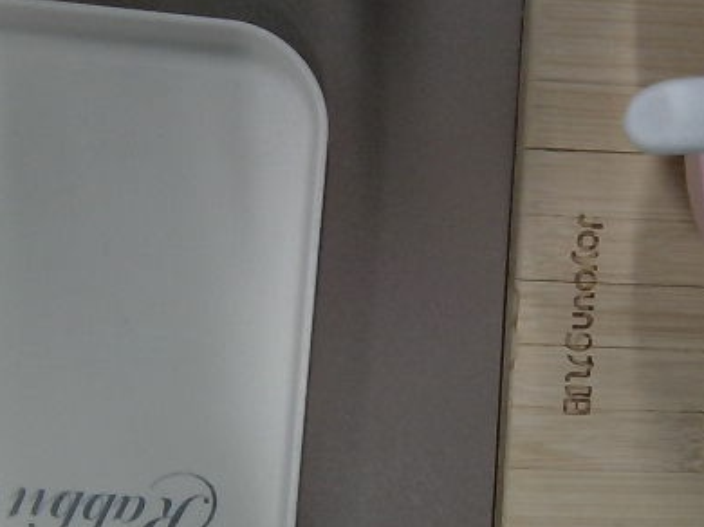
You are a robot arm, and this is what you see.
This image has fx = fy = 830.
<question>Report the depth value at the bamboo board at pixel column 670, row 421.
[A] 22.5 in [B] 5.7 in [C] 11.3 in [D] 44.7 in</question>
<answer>[C]</answer>
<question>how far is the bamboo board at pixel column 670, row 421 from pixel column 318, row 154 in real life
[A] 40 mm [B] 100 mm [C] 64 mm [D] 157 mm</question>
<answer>[D]</answer>
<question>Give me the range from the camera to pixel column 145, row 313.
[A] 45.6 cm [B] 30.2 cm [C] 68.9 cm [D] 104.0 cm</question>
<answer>[B]</answer>
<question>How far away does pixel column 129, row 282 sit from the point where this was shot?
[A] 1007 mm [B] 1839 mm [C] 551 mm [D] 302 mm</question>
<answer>[D]</answer>
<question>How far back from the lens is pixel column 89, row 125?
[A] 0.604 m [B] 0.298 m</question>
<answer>[B]</answer>
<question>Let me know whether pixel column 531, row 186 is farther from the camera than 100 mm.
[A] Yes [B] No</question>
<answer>[A]</answer>
